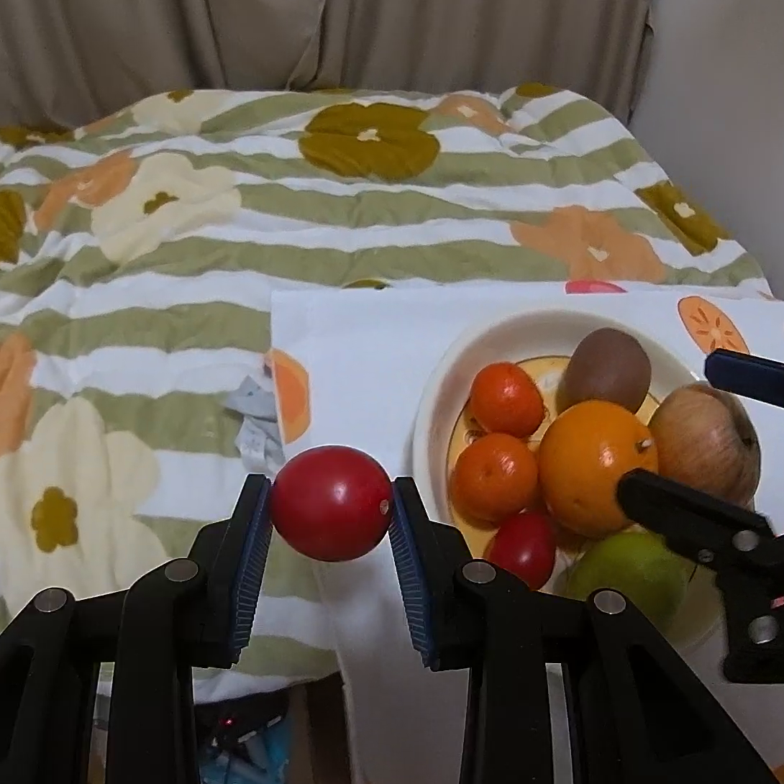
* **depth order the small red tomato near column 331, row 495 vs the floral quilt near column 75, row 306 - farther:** The floral quilt.
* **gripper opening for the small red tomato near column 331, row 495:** 3.0 centimetres.
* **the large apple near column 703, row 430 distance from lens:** 14.0 centimetres.
